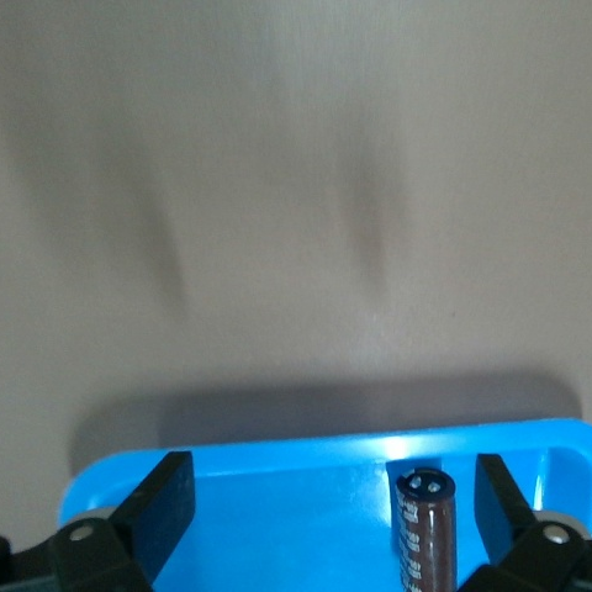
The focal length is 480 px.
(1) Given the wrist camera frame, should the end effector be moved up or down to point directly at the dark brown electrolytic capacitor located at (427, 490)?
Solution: down
